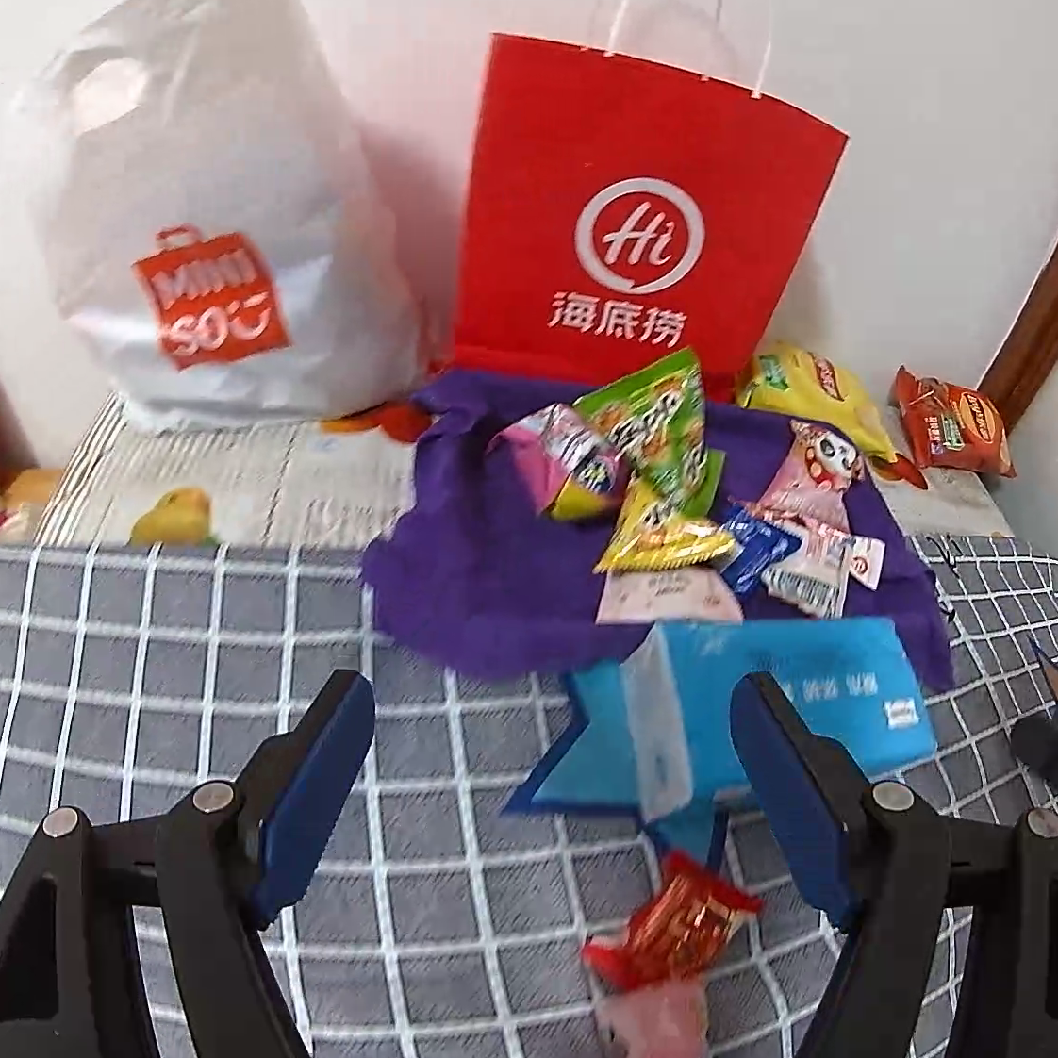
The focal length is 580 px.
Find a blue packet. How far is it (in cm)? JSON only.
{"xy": [763, 542], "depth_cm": 35.6}
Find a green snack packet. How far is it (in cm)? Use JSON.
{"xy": [648, 411], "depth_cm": 30.3}
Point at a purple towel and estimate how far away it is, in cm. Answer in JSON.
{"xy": [480, 586], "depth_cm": 28.4}
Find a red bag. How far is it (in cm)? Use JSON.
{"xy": [643, 202], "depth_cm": 32.2}
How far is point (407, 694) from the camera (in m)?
0.27
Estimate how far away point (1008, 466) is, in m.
0.56
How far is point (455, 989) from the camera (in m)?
0.18
